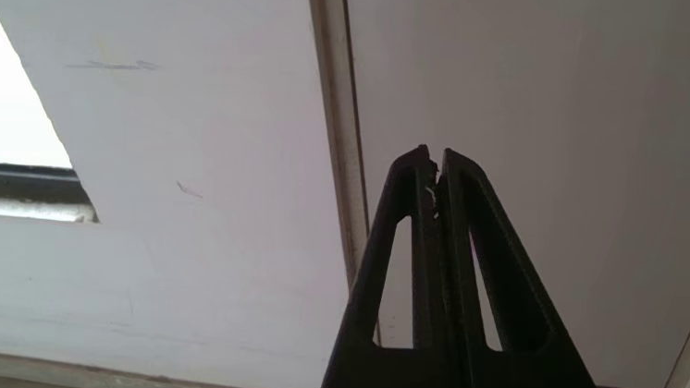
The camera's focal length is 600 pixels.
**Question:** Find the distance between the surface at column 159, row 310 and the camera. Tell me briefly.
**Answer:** The surface at column 159, row 310 lies at roughly 1.107 m from the camera.

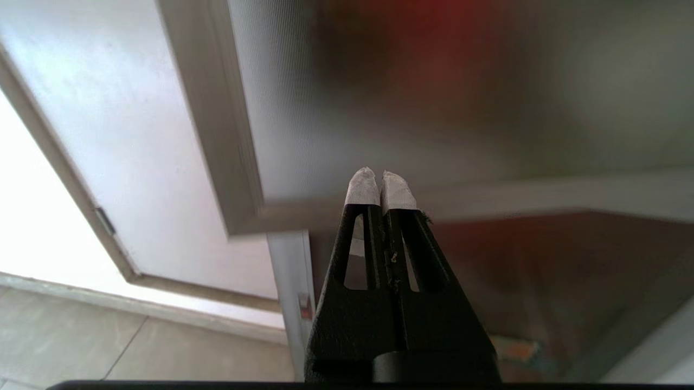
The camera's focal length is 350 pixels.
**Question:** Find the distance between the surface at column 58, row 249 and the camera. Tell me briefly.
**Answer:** The surface at column 58, row 249 lies at roughly 1.112 m from the camera.

